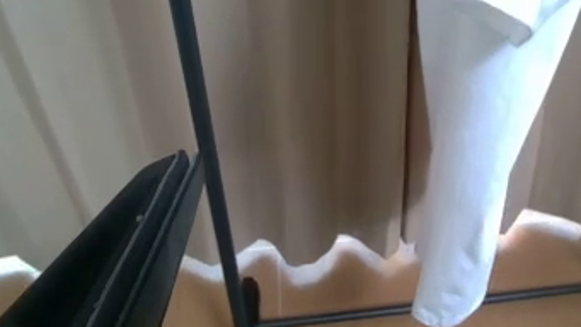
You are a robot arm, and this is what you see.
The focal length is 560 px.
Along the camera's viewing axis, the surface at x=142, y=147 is 1.049 meters out.
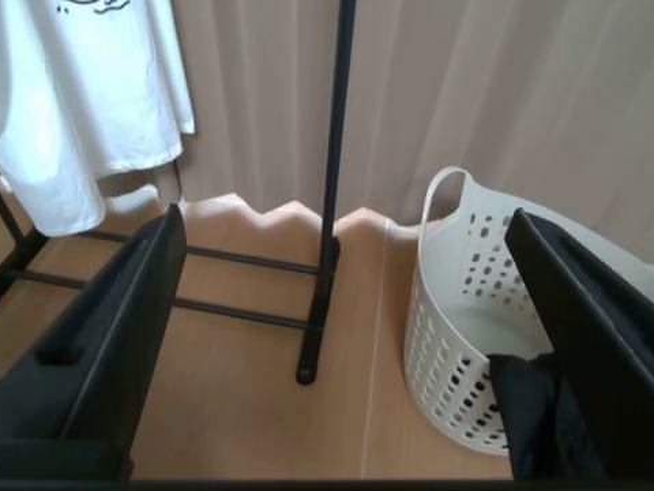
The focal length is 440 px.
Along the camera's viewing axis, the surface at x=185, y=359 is 0.916 meters out.
